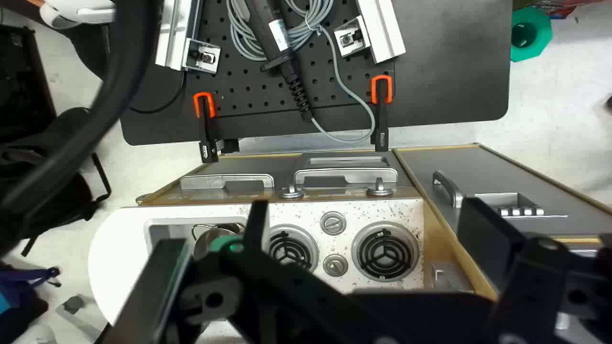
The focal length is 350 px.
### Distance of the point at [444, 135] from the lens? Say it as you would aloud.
Forty-six inches.

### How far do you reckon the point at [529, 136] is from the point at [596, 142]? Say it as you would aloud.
Eight inches.

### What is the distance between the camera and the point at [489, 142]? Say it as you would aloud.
Forty-six inches.

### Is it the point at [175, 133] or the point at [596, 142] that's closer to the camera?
The point at [175, 133].

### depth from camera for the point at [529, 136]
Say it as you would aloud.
Forty-five inches.

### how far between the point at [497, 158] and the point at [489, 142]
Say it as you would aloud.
Ten inches.

